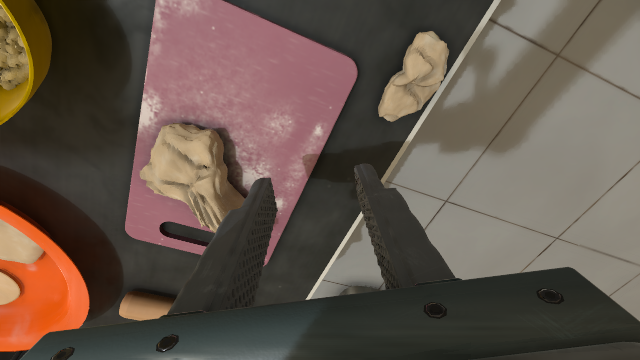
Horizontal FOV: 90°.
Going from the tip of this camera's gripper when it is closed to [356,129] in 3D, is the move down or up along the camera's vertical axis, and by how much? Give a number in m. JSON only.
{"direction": "up", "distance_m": 0.047}

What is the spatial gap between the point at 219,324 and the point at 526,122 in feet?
2.058

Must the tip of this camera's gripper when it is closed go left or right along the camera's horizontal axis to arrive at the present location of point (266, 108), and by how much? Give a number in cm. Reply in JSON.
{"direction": "left", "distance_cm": 3.7}

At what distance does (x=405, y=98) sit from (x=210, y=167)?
15.4cm

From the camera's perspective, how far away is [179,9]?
0.203 metres

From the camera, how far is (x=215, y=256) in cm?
12.2

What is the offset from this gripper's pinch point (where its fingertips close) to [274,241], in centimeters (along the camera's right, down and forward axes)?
(-4.2, 5.5, 10.9)

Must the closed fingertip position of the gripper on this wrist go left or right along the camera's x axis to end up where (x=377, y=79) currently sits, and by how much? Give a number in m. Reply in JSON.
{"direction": "right", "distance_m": 0.046}

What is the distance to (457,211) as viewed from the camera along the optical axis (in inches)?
25.91

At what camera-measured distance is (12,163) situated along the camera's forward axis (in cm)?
26.3

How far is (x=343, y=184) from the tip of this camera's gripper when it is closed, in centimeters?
8.6

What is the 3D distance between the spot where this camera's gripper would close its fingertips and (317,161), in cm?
7.1

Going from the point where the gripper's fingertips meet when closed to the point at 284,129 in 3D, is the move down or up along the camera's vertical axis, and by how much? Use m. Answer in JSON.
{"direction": "up", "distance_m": 0.045}

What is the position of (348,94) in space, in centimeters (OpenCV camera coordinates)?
(2.1, -6.4, 23.9)

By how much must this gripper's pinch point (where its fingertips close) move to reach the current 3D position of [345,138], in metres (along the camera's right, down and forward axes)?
(0.024, -0.040, 0.057)

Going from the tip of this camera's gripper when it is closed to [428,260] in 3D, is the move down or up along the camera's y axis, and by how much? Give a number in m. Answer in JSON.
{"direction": "down", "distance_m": 0.020}

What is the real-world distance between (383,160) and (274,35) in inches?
5.26

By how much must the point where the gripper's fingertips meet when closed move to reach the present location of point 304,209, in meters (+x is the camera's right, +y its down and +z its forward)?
(-0.012, 0.023, 0.096)

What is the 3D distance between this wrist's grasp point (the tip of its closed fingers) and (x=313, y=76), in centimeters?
8.3

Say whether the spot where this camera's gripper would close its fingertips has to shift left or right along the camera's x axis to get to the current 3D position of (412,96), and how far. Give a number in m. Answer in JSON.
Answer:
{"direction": "right", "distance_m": 0.072}
